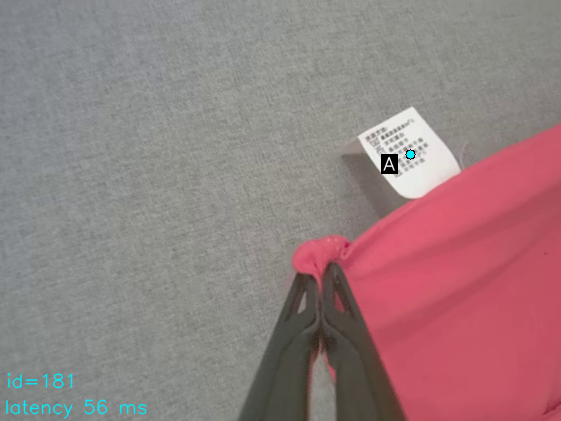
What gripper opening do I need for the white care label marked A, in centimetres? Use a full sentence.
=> Width-wise, the white care label marked A comes in at 2.8cm.
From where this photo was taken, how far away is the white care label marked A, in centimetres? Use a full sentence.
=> The camera's distance to the white care label marked A comes out to 12.4cm.
